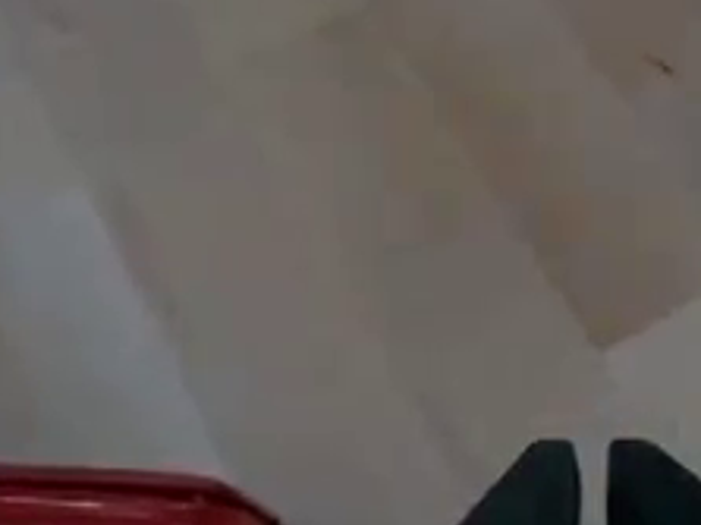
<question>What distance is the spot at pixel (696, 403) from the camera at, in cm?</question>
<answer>roughly 23.1cm</answer>
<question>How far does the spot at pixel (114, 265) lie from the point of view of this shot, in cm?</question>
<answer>roughly 25.8cm</answer>
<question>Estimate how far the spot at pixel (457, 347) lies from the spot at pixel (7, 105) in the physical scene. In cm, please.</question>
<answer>roughly 13.4cm</answer>
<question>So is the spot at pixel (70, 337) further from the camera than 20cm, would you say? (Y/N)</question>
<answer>Y</answer>
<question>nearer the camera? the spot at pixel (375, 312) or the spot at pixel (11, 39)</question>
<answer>the spot at pixel (375, 312)</answer>
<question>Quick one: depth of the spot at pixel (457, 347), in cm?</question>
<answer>roughly 24.2cm</answer>
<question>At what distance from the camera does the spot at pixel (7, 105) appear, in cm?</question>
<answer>roughly 28.0cm</answer>
